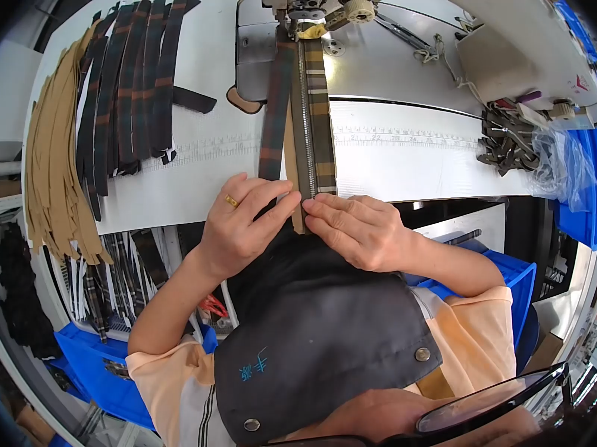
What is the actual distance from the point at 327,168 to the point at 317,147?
2.5cm

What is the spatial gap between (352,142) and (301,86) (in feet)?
0.284

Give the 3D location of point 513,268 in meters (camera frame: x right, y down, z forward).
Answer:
(0.599, 0.121, 0.420)

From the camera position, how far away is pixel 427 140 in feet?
0.804

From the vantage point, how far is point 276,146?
9.00 inches

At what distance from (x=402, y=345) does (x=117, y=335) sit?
617 mm

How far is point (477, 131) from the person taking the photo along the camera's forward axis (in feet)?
0.816

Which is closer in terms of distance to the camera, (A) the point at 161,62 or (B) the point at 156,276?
(A) the point at 161,62

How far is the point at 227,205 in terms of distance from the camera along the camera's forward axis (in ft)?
0.671

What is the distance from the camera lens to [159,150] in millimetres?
213

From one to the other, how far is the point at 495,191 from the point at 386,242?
26.1cm

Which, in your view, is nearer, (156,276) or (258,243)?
(258,243)

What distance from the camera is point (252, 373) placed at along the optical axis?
0.185 meters

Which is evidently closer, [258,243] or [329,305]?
[258,243]

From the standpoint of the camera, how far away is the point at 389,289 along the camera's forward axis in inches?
9.26

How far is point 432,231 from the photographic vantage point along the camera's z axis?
549mm

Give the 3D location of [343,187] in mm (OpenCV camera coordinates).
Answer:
(49, -40, 246)

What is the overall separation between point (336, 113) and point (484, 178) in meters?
0.250

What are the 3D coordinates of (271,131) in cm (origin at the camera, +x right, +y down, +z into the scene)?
(-2.8, -9.6, 22.4)

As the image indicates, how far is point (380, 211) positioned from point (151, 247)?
0.383 metres

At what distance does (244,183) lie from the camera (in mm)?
205
